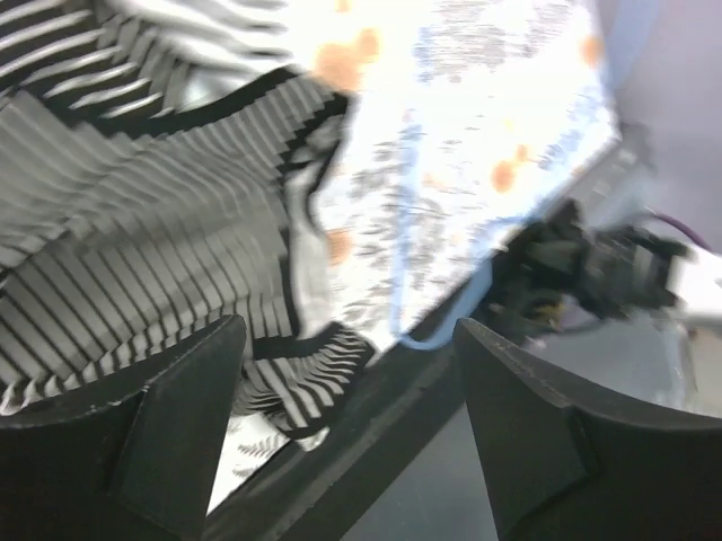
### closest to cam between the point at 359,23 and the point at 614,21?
the point at 359,23

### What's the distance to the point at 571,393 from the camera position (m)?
0.082 metres

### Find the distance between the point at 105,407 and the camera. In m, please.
0.073 metres

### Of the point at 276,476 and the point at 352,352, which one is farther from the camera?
the point at 276,476

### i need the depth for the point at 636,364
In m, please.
0.711 metres

